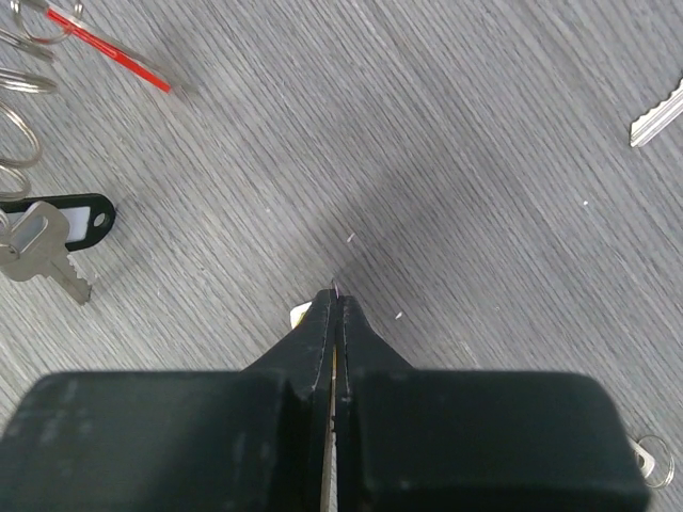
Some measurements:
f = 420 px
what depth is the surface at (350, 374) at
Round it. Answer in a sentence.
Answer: In camera coordinates, the surface at (350, 374) has a depth of 8 centimetres.
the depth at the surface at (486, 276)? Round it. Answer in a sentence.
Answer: The distance from the camera to the surface at (486, 276) is 15 centimetres.
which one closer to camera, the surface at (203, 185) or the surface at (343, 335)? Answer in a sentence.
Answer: Of the surface at (203, 185) and the surface at (343, 335), the shallower in depth is the surface at (343, 335).
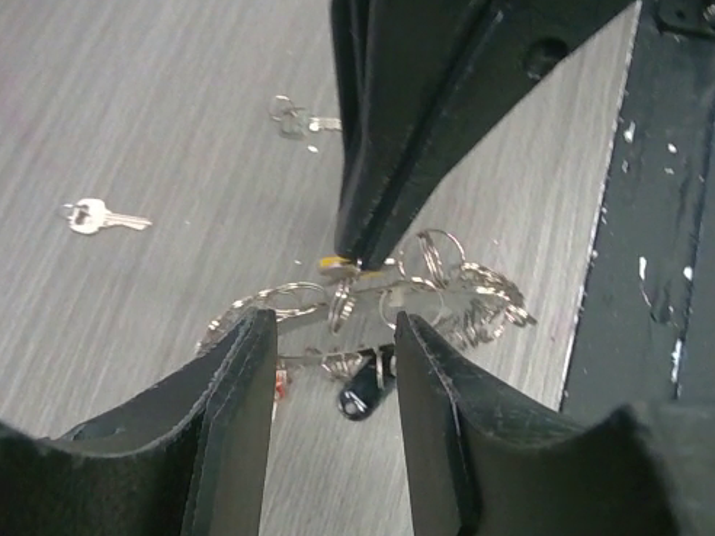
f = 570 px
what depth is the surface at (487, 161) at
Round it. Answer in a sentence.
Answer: In camera coordinates, the surface at (487, 161) has a depth of 37 centimetres.
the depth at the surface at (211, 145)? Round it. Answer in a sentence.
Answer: The distance from the camera to the surface at (211, 145) is 38 centimetres.
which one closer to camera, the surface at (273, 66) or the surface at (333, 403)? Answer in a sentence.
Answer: Of the surface at (273, 66) and the surface at (333, 403), the shallower in depth is the surface at (333, 403).
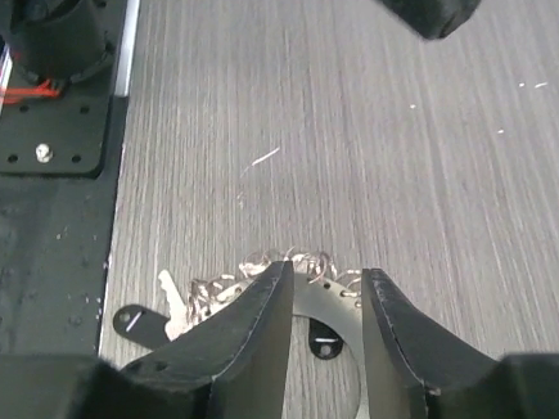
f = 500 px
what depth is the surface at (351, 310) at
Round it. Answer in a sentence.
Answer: In camera coordinates, the surface at (351, 310) has a depth of 32 centimetres.
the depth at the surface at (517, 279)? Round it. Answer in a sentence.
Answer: The distance from the camera to the surface at (517, 279) is 33 centimetres.
